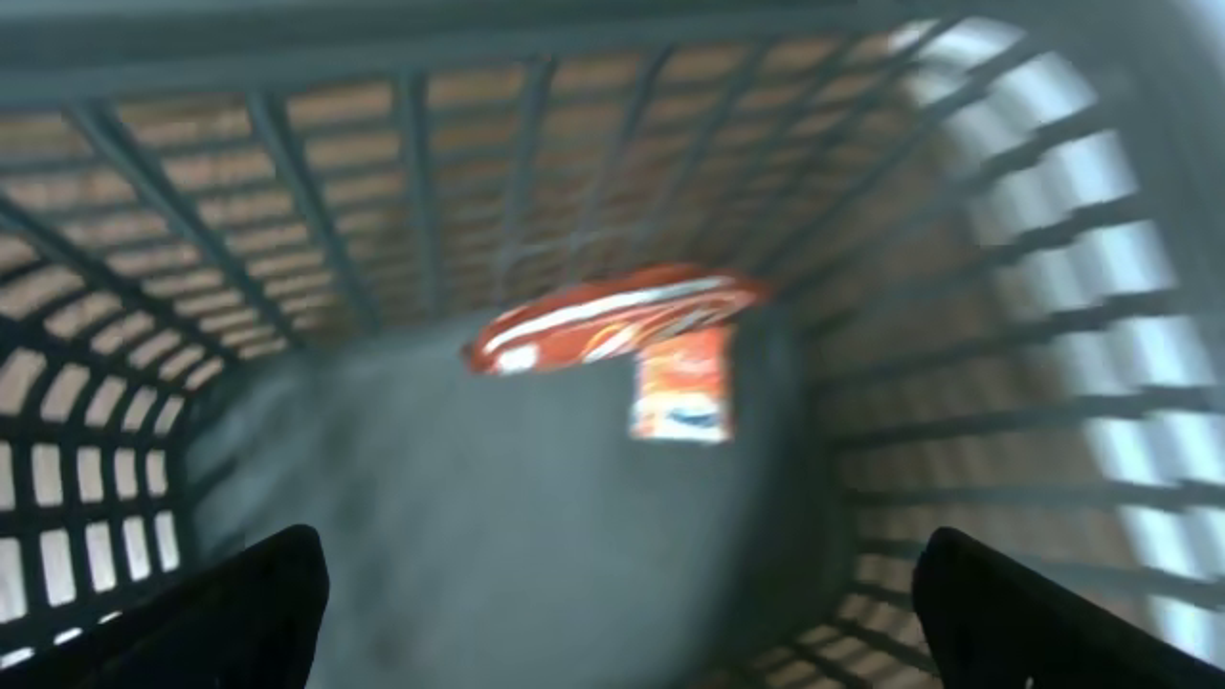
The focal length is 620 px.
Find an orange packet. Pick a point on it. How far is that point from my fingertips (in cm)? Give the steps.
Where the fingertips would meet: at (611, 565), depth ≈ 9.5 cm
Orange packet: at (682, 404), depth ≈ 35.4 cm
Forward = object depth - fingertip depth = 35.4 - 9.5 = 25.9 cm
Right of the fingertips ≈ 3.8 cm
Down from the fingertips ≈ 0.0 cm
Total distance = √(forward² + right² + down²) = √(25.9² + 3.8² + 0.0²) = 26.2 cm
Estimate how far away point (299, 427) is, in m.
0.332
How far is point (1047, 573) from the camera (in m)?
0.277
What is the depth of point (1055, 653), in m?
0.067
